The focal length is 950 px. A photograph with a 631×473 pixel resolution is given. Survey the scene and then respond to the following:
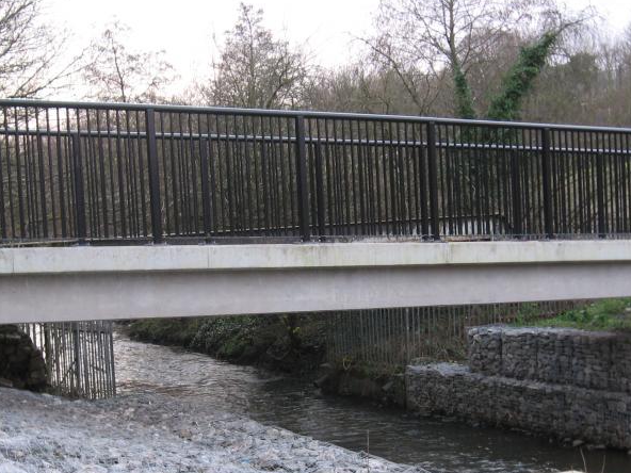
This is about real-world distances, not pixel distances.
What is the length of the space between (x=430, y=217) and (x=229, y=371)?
17.3 metres

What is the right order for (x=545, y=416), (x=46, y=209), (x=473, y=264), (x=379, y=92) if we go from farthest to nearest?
(x=379, y=92), (x=545, y=416), (x=473, y=264), (x=46, y=209)

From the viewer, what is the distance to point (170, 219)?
1209 centimetres

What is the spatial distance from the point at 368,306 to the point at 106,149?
4.00 metres

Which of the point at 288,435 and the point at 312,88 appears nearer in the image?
the point at 288,435

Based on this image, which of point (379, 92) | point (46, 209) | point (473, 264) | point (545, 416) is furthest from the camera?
point (379, 92)

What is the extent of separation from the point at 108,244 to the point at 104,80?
20944mm

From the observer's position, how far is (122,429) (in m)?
13.1

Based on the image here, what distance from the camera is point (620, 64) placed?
36745mm

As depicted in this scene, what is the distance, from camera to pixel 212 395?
2417 centimetres

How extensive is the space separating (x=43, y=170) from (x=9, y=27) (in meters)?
10.4

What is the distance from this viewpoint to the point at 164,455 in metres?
11.3

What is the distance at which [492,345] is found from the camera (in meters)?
21.9

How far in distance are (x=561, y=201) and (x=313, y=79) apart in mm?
16078

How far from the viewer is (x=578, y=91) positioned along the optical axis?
32882mm

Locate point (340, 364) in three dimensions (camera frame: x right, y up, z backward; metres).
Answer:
(0.68, -3.51, -25.92)

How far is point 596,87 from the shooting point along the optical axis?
34427mm

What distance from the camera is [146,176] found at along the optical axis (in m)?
11.9

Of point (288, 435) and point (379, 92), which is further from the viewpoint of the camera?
point (379, 92)

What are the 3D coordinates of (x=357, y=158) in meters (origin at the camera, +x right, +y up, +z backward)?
(0.57, 1.06, -13.13)

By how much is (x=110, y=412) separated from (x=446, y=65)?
18.4m

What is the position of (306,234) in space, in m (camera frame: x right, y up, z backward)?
(-0.12, 0.02, -12.38)

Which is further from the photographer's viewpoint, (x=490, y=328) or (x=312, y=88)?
(x=312, y=88)
